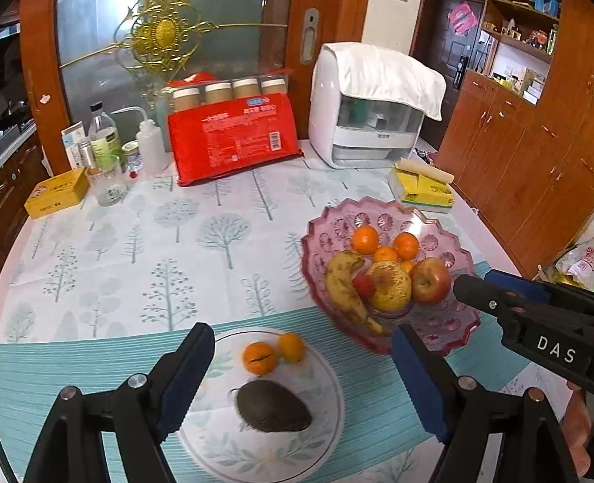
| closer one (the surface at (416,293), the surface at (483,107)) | the surface at (416,293) |
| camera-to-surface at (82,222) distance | 433 millimeters |
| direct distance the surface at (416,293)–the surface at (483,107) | 2017 millimeters |
